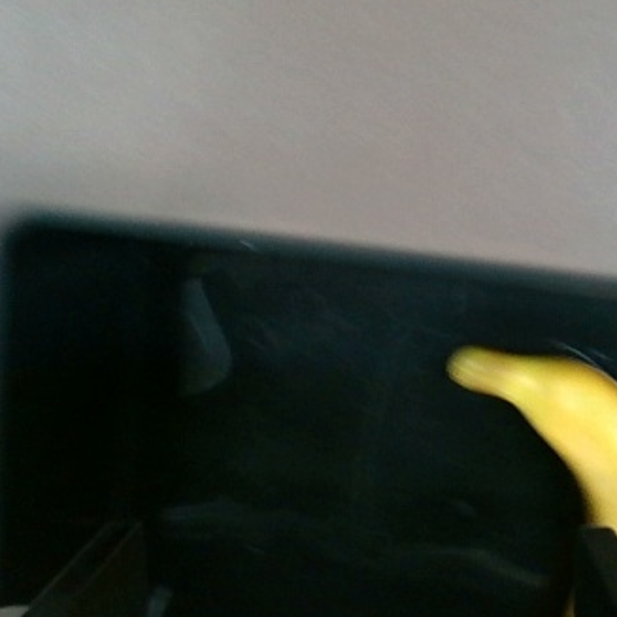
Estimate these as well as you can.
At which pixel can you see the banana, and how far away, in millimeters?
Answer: (x=608, y=453), 282 millimetres
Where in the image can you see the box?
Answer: (x=82, y=397)
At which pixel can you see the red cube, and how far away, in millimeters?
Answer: not in this picture
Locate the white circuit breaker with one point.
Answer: not in frame
